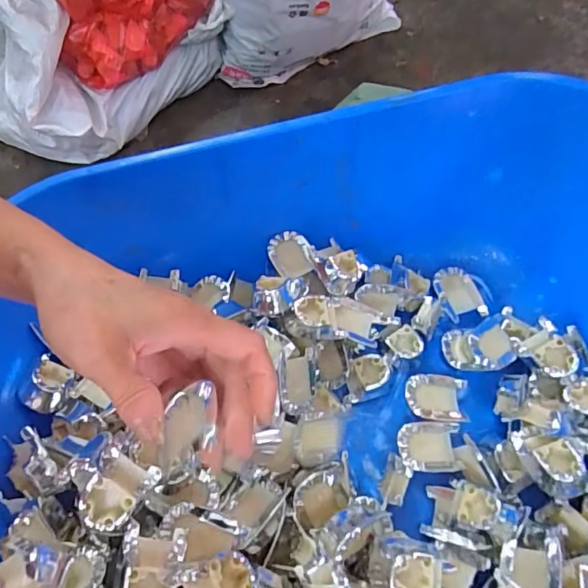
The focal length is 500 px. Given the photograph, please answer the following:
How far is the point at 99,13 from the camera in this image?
0.914 meters

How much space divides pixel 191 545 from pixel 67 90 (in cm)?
99.2

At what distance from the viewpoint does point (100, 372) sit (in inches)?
8.79

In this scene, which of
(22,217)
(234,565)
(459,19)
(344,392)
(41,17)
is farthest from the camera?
(459,19)

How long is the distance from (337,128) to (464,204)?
0.175 meters

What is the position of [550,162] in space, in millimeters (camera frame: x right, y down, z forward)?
(231, -125, 495)

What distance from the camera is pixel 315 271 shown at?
0.487 metres

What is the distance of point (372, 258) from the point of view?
0.545 m

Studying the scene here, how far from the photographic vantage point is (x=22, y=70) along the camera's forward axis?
92.1 cm

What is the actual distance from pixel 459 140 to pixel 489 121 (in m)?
0.029

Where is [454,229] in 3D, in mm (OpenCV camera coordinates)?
(161, -71, 548)

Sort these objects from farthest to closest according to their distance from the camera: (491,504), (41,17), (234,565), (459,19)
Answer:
(459,19)
(41,17)
(491,504)
(234,565)

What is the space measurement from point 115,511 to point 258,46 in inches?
43.32

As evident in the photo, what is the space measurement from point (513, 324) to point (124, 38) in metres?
0.912

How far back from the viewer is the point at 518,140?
0.488 m

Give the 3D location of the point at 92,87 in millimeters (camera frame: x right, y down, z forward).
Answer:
(-453, -464, 1038)

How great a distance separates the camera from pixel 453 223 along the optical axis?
21.47 inches

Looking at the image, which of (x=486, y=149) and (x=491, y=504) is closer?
(x=491, y=504)

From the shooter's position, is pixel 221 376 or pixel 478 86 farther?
pixel 478 86

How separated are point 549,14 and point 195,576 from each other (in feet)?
5.379

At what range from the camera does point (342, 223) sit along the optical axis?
0.510 metres

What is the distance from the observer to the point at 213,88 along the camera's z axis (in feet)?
4.063

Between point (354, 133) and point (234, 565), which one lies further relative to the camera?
point (354, 133)
